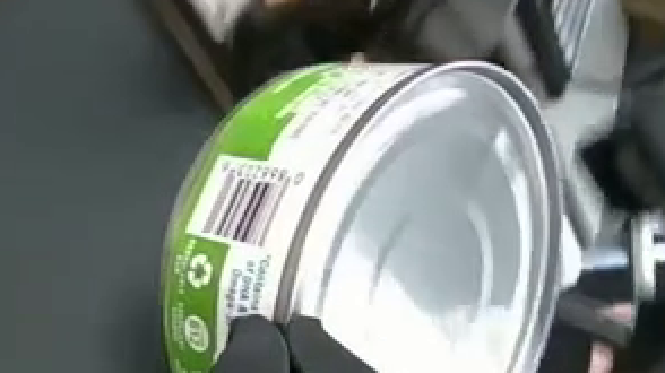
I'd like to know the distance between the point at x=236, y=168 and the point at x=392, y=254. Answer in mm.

Roughly 35 millimeters

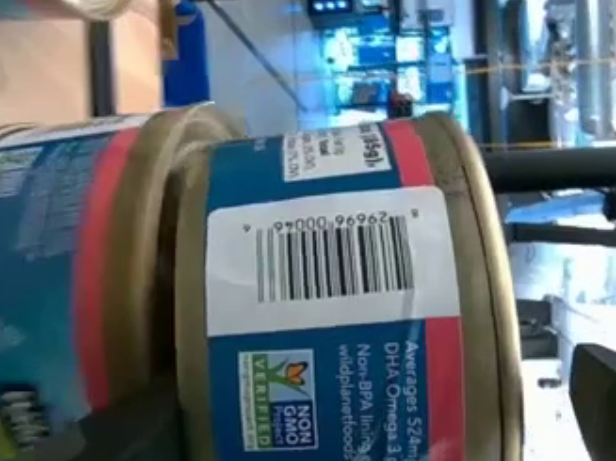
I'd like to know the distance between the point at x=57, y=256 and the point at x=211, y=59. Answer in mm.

Roughly 3044 millimeters

